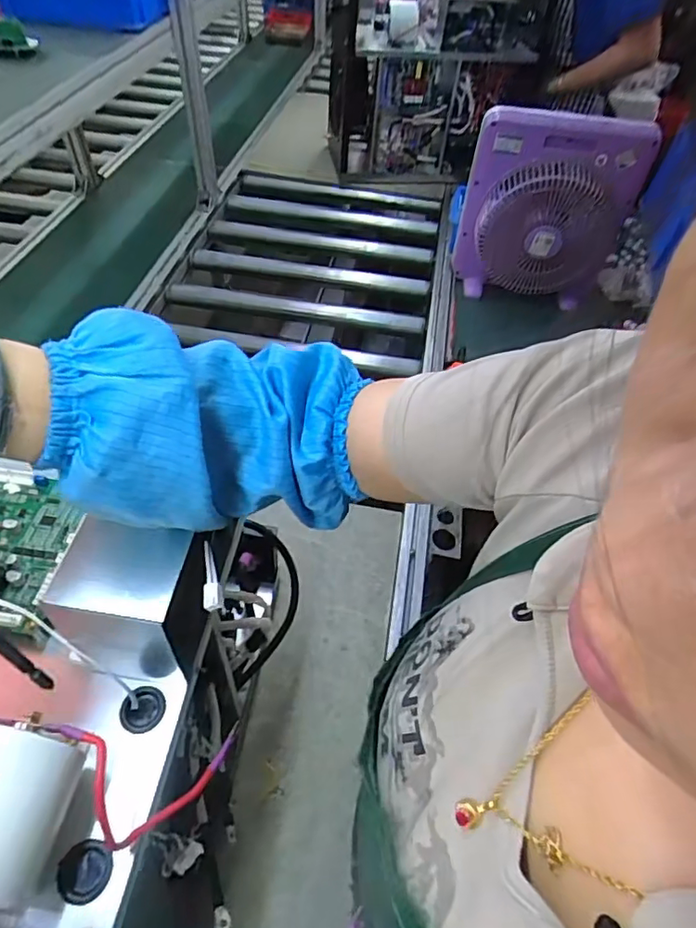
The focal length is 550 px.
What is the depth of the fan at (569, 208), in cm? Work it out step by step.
Endpoints: (587, 115), (564, 309)
Real size: about 38.9 cm
Size in pixels = sqrt((587 - 564)^2 + (309 - 115)^2) = 195 px
Depth = focal length * real size / size in pixels = 550 * 38.9 / 195 = 109.7 cm
